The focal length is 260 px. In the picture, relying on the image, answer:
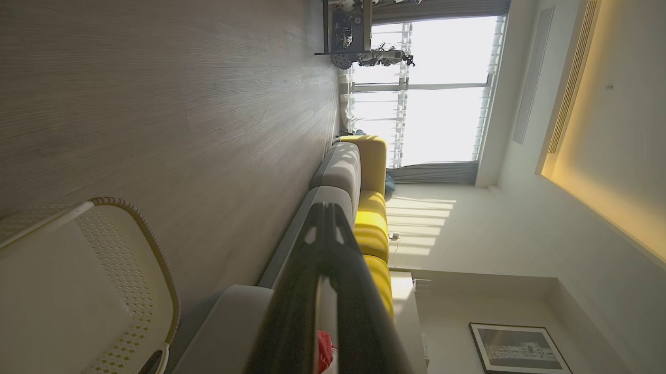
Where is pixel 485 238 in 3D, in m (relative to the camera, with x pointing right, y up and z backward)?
(1.713, -0.577, -2.901)

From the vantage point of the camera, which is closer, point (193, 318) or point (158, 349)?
point (158, 349)

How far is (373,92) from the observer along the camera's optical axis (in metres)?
3.729

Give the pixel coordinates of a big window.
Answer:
(445, 103)

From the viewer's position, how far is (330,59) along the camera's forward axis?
9.468 feet

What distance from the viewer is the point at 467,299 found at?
247.3cm

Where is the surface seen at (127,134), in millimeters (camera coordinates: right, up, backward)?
(-422, 108, -514)

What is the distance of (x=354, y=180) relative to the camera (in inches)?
85.44

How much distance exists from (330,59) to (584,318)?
3456mm

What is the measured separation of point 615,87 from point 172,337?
3757mm

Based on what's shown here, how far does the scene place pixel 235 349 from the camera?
548 millimetres

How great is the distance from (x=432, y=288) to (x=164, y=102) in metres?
2.598

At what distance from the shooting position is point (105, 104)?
0.463 metres

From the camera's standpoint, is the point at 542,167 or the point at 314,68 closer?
the point at 314,68

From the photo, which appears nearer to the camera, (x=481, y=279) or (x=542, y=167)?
(x=481, y=279)

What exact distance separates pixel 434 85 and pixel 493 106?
907mm

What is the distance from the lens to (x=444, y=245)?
9.019 ft

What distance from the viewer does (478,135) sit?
3881 mm
